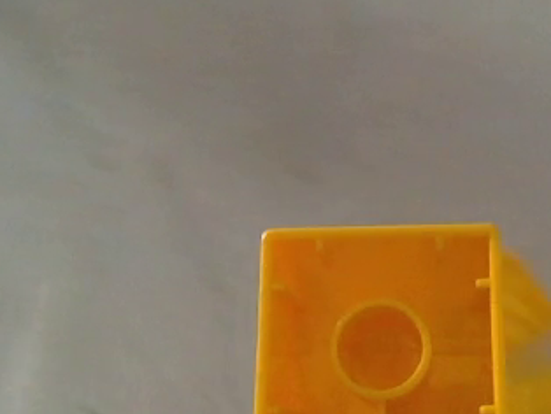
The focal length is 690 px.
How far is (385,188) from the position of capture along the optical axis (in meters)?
0.243

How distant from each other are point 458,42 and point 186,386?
169 mm

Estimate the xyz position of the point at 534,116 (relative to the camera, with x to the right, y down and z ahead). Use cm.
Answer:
(9.9, -3.5, 25.5)

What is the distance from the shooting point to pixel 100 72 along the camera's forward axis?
0.907 feet

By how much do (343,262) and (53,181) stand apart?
0.597 ft

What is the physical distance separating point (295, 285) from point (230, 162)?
0.161 metres

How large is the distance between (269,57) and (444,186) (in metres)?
0.087

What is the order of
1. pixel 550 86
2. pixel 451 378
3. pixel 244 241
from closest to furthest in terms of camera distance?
1. pixel 451 378
2. pixel 244 241
3. pixel 550 86

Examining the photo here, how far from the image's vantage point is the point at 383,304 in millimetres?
89

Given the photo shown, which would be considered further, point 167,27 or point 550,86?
point 167,27

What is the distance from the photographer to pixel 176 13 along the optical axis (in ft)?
0.949

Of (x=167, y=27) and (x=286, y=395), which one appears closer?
(x=286, y=395)

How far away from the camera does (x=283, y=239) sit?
9.6 centimetres

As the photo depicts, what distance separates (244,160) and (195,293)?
53 millimetres

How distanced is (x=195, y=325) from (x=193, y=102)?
88 millimetres

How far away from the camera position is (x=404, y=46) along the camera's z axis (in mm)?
275

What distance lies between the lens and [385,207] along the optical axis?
24.0 cm

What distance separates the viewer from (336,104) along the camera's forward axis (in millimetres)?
263

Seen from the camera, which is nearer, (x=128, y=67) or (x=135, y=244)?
(x=135, y=244)

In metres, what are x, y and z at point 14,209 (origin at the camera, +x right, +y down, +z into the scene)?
(-0.088, 0.001, 0.249)

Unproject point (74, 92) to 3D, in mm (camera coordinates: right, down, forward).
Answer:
(-74, -43, 273)

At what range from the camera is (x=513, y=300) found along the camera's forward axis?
0.218m

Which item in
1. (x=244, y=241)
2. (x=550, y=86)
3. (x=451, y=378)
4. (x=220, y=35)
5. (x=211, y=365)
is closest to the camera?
(x=451, y=378)
